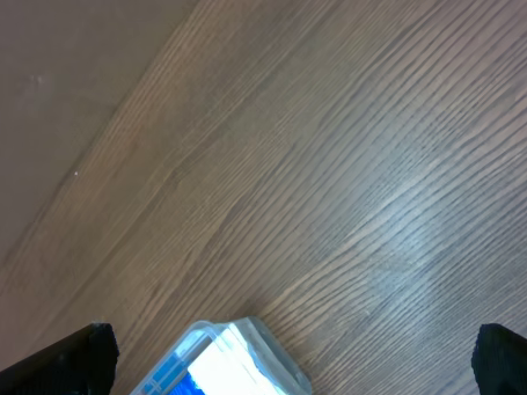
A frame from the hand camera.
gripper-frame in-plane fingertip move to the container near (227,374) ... 7 centimeters to the left / 25 centimeters down
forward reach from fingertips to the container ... 21 centimeters
